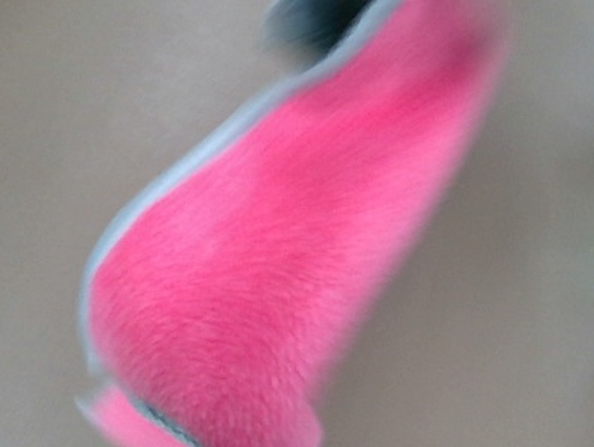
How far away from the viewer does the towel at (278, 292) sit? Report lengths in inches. 5.9
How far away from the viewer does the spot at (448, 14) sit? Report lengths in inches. 6.1
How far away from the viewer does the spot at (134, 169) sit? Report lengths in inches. 18.8
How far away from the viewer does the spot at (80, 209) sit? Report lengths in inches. 17.5
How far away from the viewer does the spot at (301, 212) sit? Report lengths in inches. 6.2
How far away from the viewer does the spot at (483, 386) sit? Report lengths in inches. 20.0
